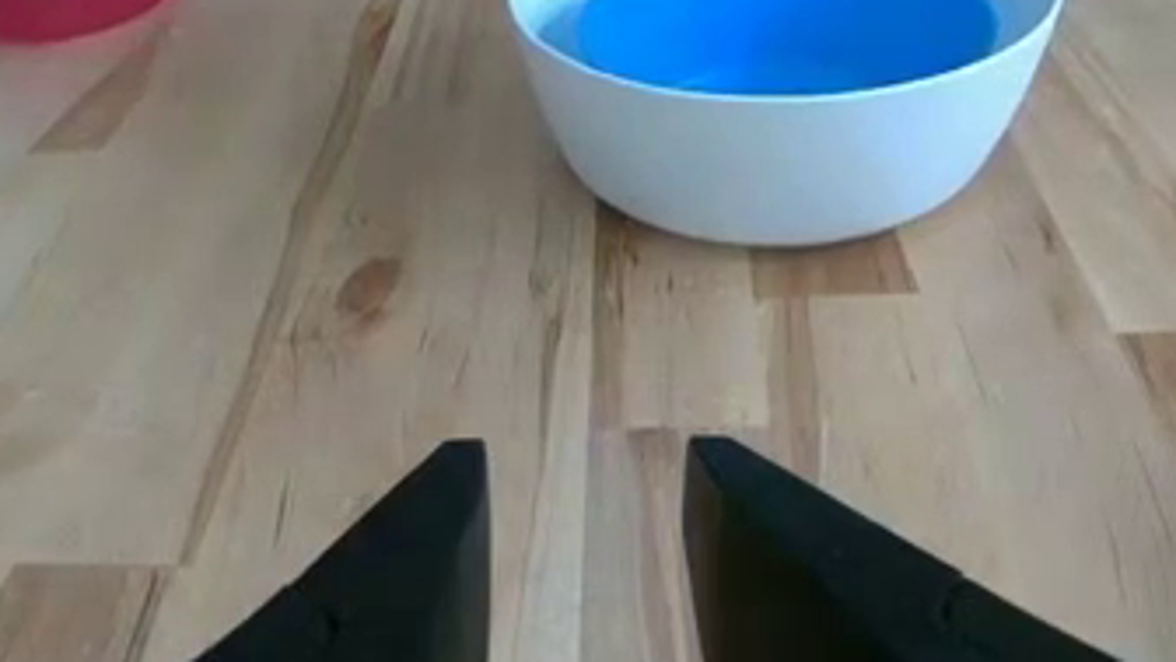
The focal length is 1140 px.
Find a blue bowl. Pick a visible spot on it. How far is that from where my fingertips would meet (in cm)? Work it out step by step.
Where the fingertips would meet: at (598, 478), depth ≈ 10.9 cm
Blue bowl: at (775, 12), depth ≈ 38.7 cm
Forward = object depth − fingertip depth = 38.7 − 10.9 = 27.8 cm
Right of the fingertips ≈ 8.7 cm
Down from the fingertips ≈ -11.1 cm
Straight-line distance = √(forward² + right² + down²) = √(27.8² + 8.7² + (-11.1)²) = 31.2 cm
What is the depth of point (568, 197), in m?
0.364
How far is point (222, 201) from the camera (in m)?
0.384
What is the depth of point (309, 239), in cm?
36.1
